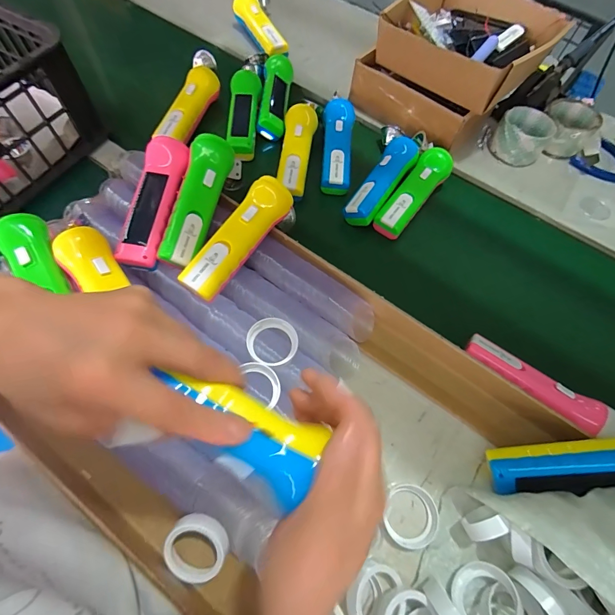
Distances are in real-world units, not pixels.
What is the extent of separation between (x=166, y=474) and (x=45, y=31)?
1.821 ft

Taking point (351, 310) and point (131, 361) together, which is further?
point (351, 310)

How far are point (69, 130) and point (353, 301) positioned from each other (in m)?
0.471

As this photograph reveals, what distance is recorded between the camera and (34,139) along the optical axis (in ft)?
1.500

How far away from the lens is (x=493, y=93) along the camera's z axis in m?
0.492

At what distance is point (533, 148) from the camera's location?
563 mm

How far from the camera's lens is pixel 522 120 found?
597 mm

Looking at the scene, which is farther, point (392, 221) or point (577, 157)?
point (577, 157)

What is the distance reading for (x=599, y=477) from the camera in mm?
309

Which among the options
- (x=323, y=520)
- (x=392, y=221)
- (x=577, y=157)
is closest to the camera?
(x=323, y=520)

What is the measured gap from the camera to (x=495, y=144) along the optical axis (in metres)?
0.583

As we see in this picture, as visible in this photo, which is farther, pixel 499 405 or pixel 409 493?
pixel 499 405

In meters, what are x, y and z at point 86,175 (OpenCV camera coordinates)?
(-0.326, -0.194, 0.516)

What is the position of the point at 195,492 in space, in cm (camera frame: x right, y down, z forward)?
(-10.4, 17.1, 32.3)

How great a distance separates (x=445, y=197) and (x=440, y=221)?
0.137 feet

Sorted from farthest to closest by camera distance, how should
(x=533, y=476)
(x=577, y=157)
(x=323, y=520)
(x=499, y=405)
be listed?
(x=577, y=157)
(x=499, y=405)
(x=533, y=476)
(x=323, y=520)

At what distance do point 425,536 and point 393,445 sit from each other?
0.279ft

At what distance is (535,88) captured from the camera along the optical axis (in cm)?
61.1

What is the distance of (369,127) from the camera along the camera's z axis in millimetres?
619

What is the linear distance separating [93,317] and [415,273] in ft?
1.511

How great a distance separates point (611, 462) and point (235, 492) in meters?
0.338

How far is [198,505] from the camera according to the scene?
32.3 cm

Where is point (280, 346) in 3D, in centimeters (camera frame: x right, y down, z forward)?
(-3.0, 4.2, 38.2)
